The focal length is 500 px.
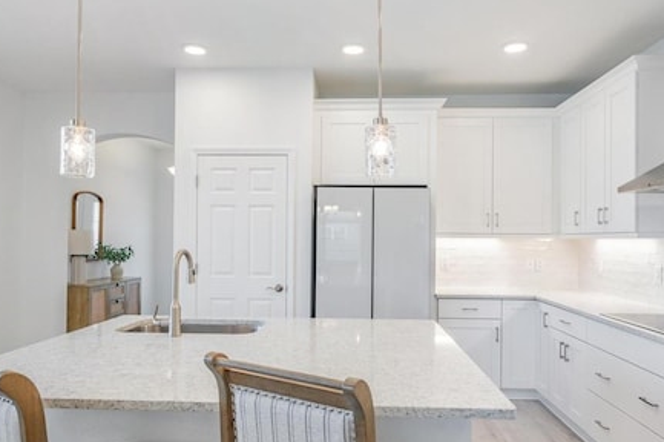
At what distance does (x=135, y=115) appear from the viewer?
4.84 m

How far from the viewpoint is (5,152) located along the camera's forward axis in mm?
4673

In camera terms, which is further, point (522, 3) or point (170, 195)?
point (170, 195)

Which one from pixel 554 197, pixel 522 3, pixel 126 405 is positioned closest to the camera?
pixel 126 405

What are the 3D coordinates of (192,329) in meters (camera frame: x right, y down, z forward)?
(-0.72, 0.56, 2.59)

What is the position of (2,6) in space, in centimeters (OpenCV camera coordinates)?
(-198, -127, 318)

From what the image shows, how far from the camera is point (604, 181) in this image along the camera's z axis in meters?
3.55

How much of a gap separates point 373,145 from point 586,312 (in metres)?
1.97

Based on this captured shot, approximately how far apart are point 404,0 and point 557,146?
84.0 inches

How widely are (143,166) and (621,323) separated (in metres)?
6.61

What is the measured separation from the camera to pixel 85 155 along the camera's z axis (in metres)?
2.12

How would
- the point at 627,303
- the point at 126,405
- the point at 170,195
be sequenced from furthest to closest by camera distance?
the point at 170,195
the point at 627,303
the point at 126,405

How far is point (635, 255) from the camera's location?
3.67 meters

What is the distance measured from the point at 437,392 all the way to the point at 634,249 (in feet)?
10.2

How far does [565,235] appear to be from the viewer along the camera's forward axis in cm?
413

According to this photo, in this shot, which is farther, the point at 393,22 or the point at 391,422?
the point at 393,22

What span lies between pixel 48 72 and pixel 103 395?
389cm

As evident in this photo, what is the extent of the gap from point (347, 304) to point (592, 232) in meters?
1.90

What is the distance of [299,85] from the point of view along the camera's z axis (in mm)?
4078

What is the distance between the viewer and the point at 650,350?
236 centimetres

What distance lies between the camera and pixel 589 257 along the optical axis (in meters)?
4.34

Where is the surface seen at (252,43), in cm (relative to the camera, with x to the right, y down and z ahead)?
(-55, -122, 362)
